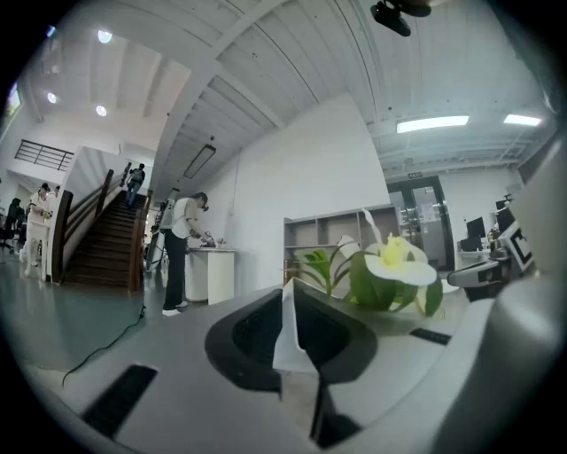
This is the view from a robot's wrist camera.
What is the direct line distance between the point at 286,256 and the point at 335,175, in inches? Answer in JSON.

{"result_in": 33.5}

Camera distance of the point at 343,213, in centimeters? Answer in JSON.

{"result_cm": 89.7}

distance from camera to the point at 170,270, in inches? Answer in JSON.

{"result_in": 47.1}

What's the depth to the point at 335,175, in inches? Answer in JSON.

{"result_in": 44.1}

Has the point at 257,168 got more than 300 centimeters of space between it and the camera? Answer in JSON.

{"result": false}

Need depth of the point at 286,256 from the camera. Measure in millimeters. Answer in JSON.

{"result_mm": 1154}

